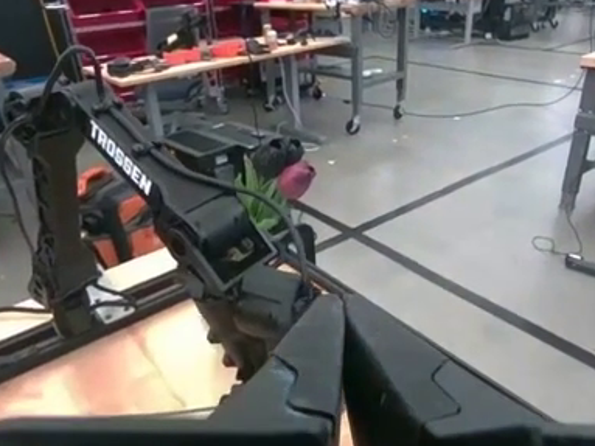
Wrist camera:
Q1. Pixel (395, 236) or pixel (187, 50): which one is nearer the camera?
[1] pixel (395, 236)
[2] pixel (187, 50)
A1. [1]

Q2. How far away from the viewer does pixel (469, 246) sit?
[1] 2 feet
[2] 8 feet
[3] 4 feet
[4] 16 feet
A2. [2]

Q3. Which object lies further away from the lens, pixel (410, 437) or pixel (497, 70)?
[1] pixel (410, 437)
[2] pixel (497, 70)
A3. [2]

Q4. From the camera, how far is pixel (5, 250)?
[1] 6 feet
[2] 3 feet
[3] 9 feet
[4] 4 feet
A4. [3]

Q5. How far apart, point to point, are pixel (497, 70) and pixel (5, 250)?
[1] 17 feet
[2] 8 feet
A5. [1]

Q6. Does pixel (156, 187) fall at a range of less than 3 feet from the camera?
[1] Yes
[2] No
A6. [1]

Q7. How much is the distance from pixel (469, 246) to pixel (410, 437)?
[1] 3 feet
[2] 2 feet
[3] 9 feet
[4] 5 feet
A7. [3]

